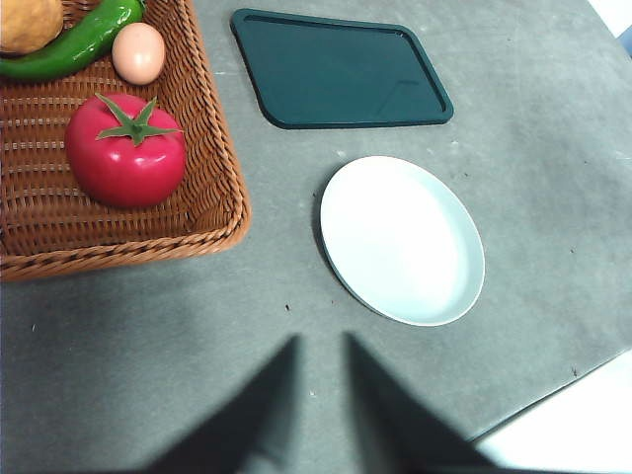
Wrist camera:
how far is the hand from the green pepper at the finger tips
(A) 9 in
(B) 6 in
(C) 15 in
C
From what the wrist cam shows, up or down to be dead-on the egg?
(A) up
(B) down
A
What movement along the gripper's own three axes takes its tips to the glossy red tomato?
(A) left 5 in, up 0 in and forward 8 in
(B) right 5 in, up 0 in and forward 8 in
A
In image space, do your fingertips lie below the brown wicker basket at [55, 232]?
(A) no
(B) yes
B
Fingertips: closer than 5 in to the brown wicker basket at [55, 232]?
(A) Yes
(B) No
B
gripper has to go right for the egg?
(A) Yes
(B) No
B
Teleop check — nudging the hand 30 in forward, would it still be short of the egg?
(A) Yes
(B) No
B
